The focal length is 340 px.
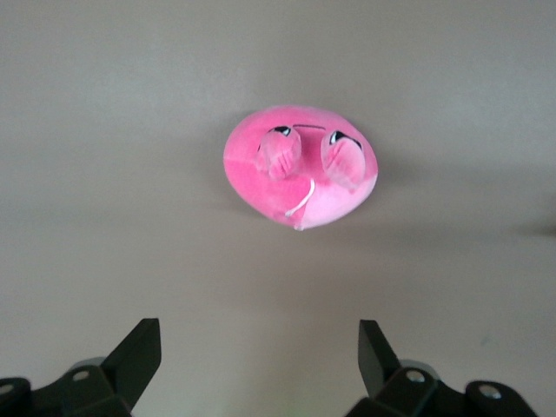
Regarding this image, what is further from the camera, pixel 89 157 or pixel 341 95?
pixel 89 157

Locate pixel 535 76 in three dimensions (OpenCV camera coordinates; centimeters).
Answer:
(34.4, -18.3, 45.1)

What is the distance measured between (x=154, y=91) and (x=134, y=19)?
9.5 cm

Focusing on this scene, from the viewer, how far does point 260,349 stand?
57.4 centimetres

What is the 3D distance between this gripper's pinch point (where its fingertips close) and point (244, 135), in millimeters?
269

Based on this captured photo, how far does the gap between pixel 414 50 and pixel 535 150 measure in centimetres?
22.5

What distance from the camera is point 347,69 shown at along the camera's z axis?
0.46 m

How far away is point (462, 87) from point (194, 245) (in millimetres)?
453

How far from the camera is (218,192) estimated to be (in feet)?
1.67

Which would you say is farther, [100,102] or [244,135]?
[100,102]

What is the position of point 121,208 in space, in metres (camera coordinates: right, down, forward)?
(-0.248, -0.007, 0.522)

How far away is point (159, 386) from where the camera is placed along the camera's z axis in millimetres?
602

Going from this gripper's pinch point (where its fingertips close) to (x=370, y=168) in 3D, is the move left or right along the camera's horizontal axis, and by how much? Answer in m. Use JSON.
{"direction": "right", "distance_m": 0.113}

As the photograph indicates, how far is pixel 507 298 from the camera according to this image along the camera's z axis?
1.748 ft

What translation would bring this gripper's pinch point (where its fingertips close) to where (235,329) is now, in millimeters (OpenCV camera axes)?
(-65, 136, 402)

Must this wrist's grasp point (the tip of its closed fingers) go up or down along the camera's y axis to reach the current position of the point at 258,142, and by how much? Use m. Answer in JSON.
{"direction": "up", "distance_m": 0.138}

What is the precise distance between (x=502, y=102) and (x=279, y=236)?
1.207ft

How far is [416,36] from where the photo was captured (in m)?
0.45

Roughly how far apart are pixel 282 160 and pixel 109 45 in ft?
1.12

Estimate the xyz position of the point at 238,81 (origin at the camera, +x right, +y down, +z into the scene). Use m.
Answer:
(-0.059, -0.183, 0.468)

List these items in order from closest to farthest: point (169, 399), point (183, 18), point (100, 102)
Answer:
1. point (183, 18)
2. point (100, 102)
3. point (169, 399)

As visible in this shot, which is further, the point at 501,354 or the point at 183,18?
the point at 501,354

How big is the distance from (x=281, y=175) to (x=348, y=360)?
40.6 centimetres

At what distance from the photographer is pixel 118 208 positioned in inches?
20.54

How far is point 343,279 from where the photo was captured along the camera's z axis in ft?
1.76

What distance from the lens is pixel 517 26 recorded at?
437 mm

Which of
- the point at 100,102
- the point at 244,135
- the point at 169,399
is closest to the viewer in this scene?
the point at 244,135
